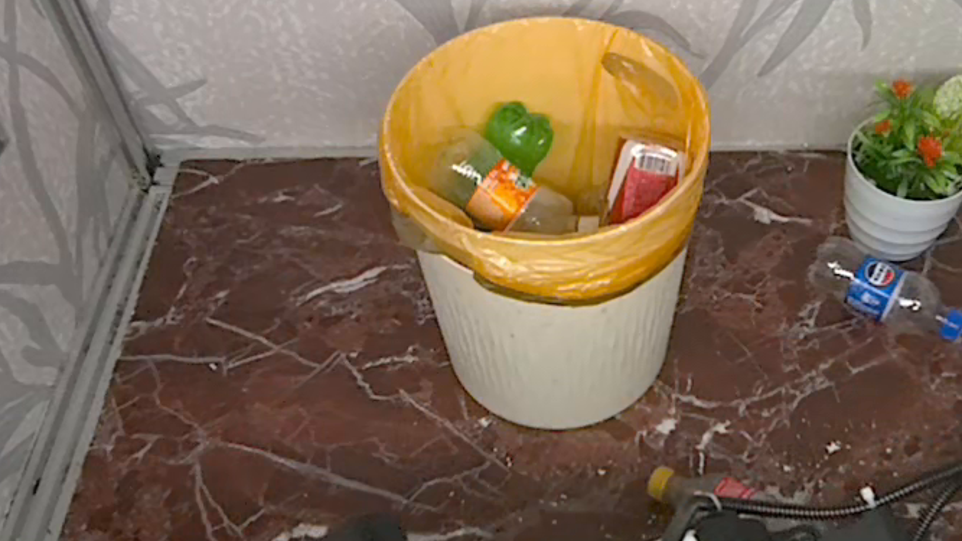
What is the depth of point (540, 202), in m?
0.943
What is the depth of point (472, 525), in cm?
94.2
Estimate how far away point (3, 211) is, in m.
1.016
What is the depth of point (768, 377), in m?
1.045
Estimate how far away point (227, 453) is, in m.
0.993
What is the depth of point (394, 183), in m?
0.807
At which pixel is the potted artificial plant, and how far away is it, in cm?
(912, 165), 103.6 cm
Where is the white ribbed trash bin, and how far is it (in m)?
(525, 361), 0.904 m
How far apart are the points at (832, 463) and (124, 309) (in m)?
0.740
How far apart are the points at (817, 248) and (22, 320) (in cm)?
79.5
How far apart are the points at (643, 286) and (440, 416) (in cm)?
28.3
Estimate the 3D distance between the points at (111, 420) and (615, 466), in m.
0.484
